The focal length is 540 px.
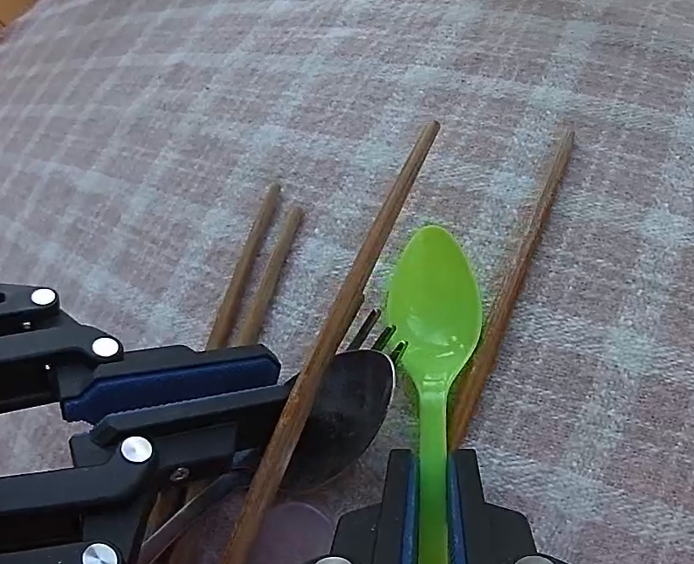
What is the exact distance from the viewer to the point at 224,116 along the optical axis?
0.219 metres

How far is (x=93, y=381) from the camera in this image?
0.120 metres

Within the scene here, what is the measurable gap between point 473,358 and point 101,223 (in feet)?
0.576

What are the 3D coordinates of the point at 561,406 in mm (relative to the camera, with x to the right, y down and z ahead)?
(53, 31, 124)

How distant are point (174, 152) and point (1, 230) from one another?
0.138 metres

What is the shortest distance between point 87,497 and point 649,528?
126 mm

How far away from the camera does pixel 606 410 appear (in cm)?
11.9

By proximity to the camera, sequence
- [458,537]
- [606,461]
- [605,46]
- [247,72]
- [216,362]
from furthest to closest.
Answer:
[247,72] > [605,46] > [216,362] > [606,461] > [458,537]

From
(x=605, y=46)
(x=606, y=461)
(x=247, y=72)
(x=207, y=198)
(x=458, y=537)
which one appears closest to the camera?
(x=458, y=537)

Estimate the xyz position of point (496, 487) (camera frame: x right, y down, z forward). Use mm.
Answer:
(36, 51, 122)

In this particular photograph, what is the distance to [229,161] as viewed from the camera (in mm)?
206

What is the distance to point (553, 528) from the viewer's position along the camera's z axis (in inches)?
4.40

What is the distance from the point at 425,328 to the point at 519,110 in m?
0.084

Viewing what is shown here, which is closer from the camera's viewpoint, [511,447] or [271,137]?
[511,447]

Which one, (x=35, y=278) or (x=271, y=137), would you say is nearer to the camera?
(x=271, y=137)

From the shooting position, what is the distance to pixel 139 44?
28.7 centimetres

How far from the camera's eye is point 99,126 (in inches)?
10.32

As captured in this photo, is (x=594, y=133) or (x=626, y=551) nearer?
(x=626, y=551)

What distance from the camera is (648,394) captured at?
0.116 m

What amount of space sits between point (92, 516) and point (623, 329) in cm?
13.3

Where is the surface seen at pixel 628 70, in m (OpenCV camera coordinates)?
(0.094, -0.076, 0.157)

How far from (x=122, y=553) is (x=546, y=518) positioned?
0.096 metres

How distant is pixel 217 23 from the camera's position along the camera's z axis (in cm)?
26.0
